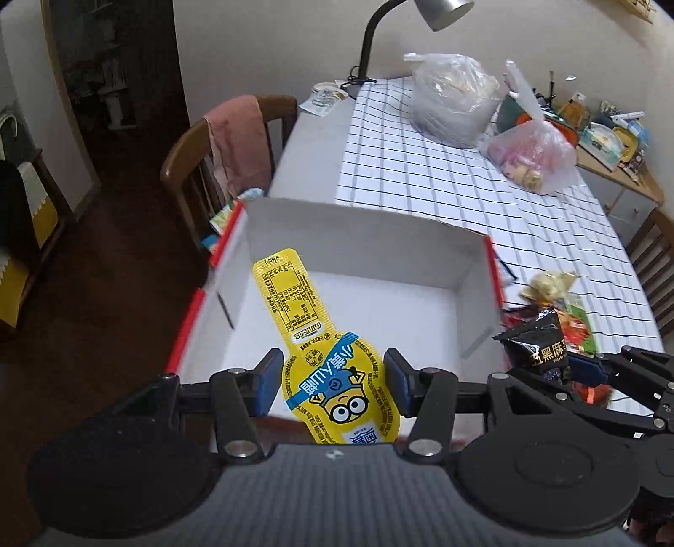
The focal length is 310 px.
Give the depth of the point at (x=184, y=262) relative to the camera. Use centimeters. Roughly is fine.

About 132 centimeters.

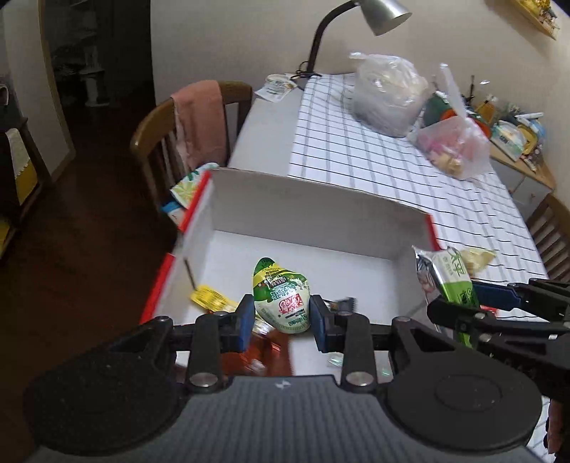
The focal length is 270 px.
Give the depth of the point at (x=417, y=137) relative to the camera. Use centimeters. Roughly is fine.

About 61 centimeters.

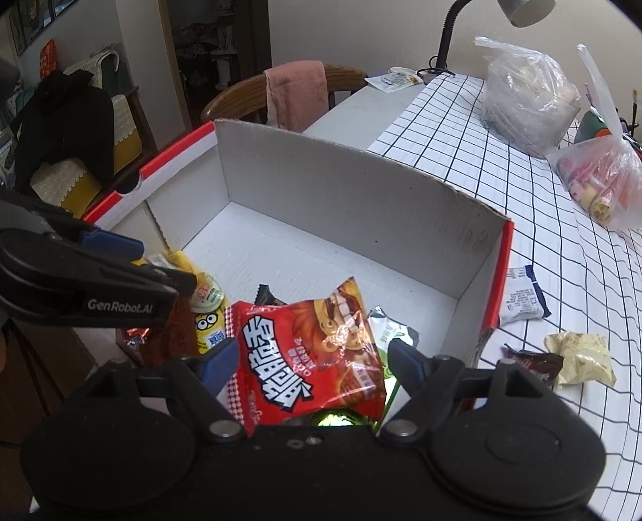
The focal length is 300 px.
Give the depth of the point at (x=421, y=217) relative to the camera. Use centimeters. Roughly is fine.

About 22 centimeters.

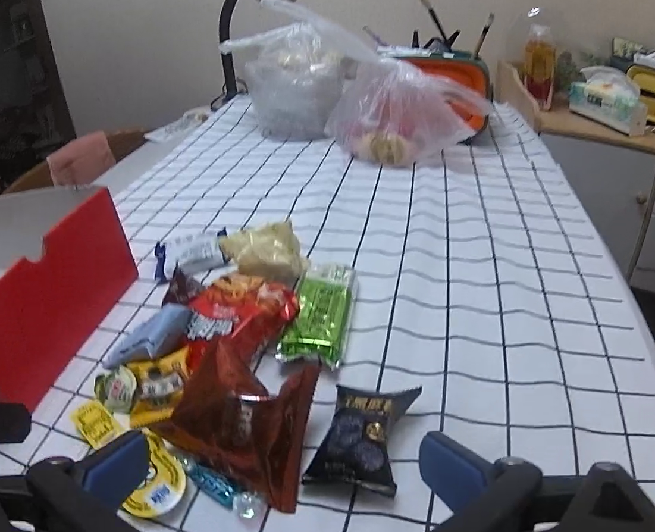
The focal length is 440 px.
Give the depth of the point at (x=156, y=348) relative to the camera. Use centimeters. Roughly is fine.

About 30 centimeters.

